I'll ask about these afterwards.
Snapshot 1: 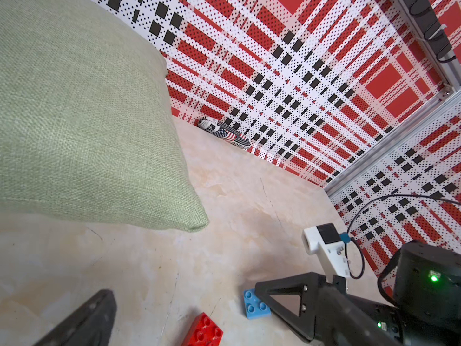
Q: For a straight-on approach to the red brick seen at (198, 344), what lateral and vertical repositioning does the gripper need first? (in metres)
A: left: 0.017 m; down: 0.160 m
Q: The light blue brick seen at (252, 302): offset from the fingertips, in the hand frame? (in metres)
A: right: 0.051 m; down: 0.189 m; forward: 0.130 m
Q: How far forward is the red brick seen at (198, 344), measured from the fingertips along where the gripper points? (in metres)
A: around 0.065 m
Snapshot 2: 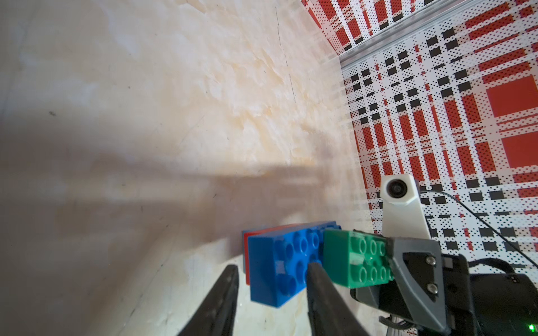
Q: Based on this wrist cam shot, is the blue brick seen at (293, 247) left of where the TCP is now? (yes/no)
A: no
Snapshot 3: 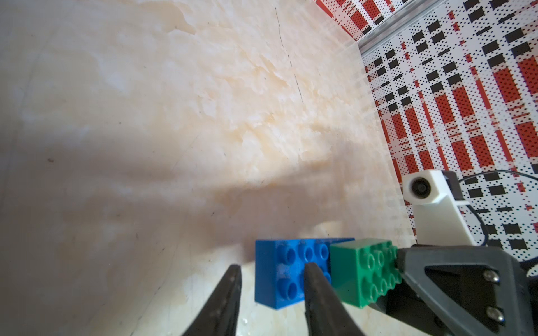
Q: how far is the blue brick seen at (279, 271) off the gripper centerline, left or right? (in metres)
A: right: 0.004 m
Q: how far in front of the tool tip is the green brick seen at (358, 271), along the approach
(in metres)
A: around 0.012 m
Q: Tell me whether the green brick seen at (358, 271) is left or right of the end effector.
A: right
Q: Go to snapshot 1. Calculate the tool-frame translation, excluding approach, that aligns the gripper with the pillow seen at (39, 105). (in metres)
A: left: 0.127 m; up: 0.062 m
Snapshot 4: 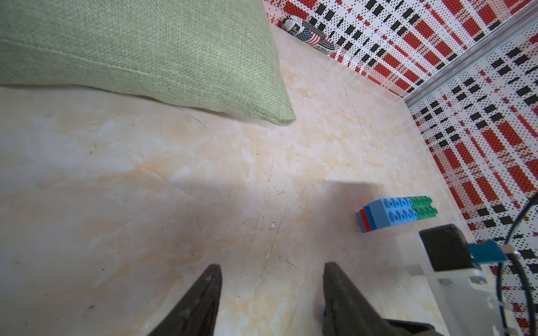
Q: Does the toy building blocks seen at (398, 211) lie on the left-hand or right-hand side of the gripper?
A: right
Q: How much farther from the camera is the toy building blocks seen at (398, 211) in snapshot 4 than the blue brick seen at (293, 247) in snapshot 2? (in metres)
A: 0.132 m
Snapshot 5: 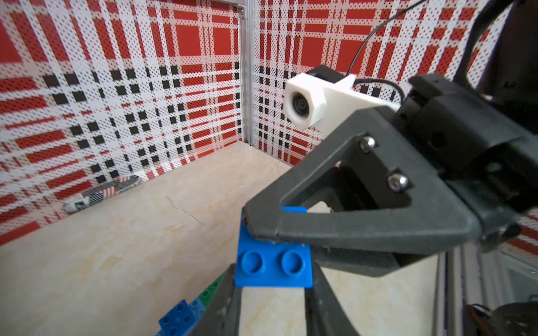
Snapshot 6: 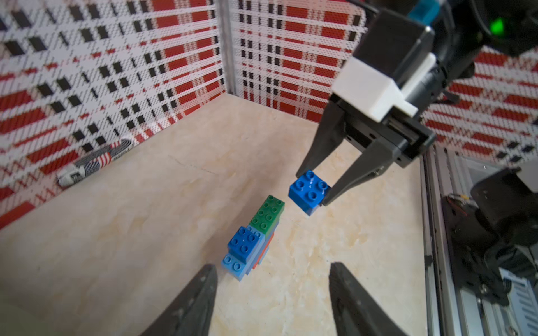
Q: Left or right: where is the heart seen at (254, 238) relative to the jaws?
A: left
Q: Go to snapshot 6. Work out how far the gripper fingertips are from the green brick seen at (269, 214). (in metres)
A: around 0.209 m
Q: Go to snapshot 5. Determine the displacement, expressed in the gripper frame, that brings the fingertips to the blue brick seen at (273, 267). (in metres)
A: right: 0.001 m; up: 0.016 m; back: 0.009 m
